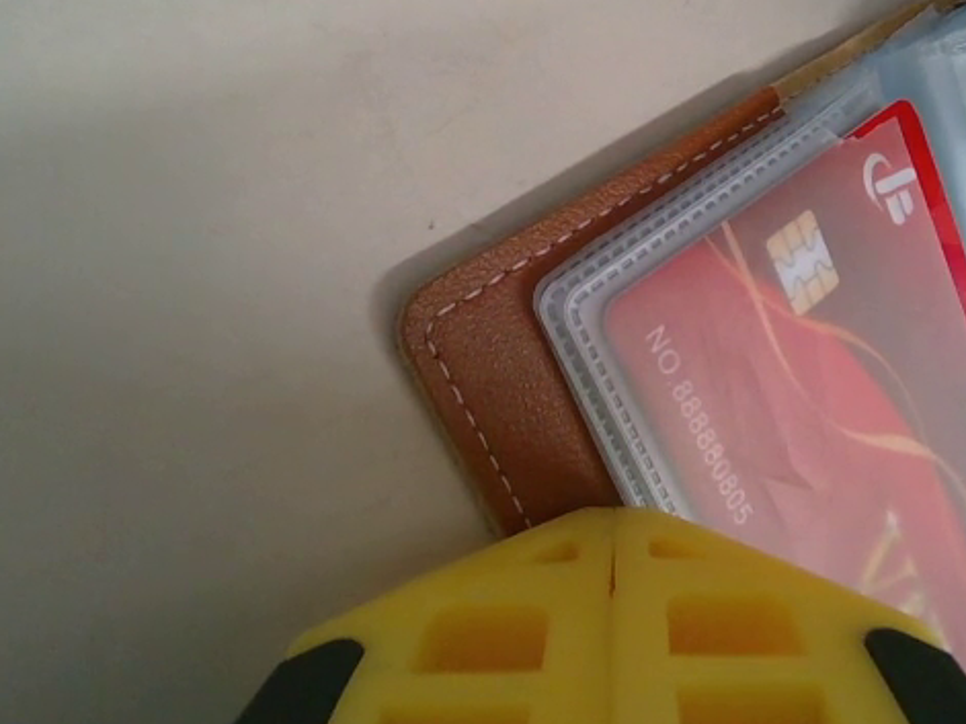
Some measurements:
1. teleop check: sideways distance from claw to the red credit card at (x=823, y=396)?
Right 2.5 cm.
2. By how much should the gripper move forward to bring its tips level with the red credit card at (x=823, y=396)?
Approximately 1.0 cm.
